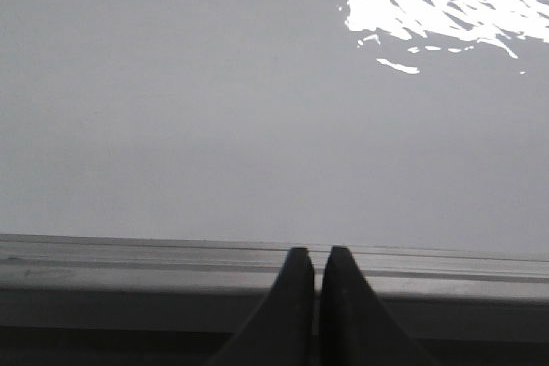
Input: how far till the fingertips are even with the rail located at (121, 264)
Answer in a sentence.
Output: Moving straight along its axis, the tool tip reaches the level of the rail located at (121, 264) after 53 mm.
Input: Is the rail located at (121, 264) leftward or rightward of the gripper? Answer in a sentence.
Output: For alignment with the rail located at (121, 264), the direction of travel is left.
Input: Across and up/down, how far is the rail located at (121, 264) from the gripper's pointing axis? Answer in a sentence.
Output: Aligning the claw with the rail located at (121, 264) in the gripper frame takes 69 mm to the left and 30 mm down.
